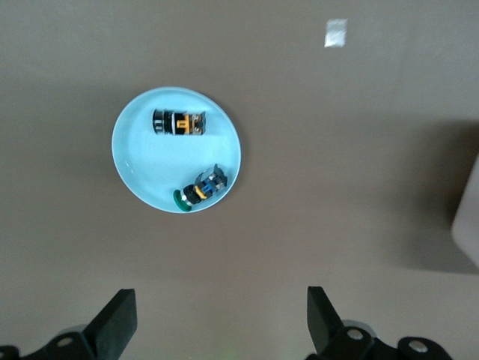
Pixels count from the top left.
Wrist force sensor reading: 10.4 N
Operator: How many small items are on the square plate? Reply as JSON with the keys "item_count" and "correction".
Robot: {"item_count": 2, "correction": "The plate is round, not square."}
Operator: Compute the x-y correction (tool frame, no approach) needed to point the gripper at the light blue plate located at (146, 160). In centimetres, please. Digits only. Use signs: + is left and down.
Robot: +13.4, -7.2
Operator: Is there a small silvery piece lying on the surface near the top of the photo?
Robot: Yes, there is.
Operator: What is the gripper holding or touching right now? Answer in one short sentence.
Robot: The gripper isn't holding or touching anything.
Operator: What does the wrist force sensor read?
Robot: 10.4 N
